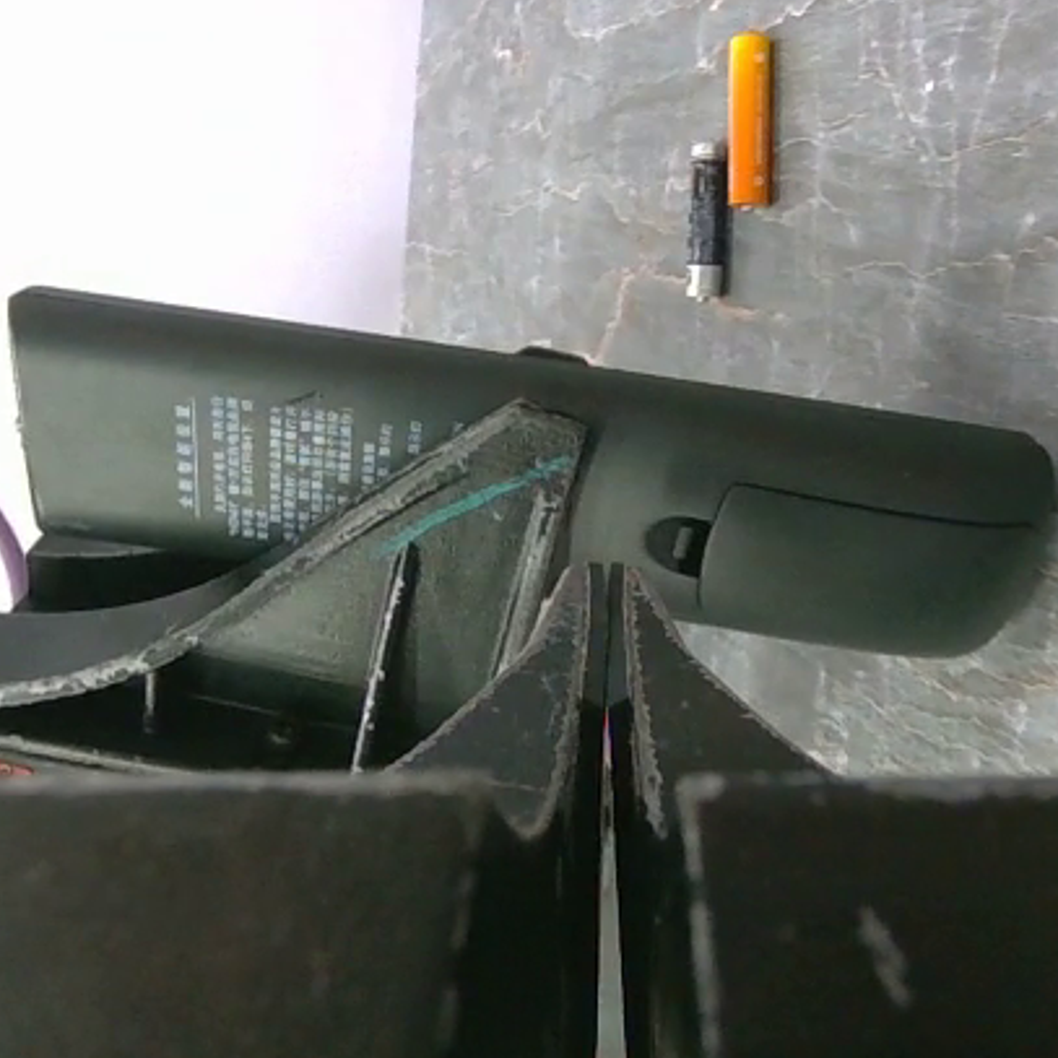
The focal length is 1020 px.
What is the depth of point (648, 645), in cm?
10.8
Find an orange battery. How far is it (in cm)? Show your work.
Position in the image: (747, 53)
Endpoints: (749, 32), (749, 206)
Size in pixels = 206 - 32 = 174 px
Physical size: about 4.3 cm
Distance from the camera = focal length * physical size / size in pixels = 1020 * 4.3 / 174 = 25.2 cm
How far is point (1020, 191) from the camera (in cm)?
19.3
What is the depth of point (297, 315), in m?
0.635
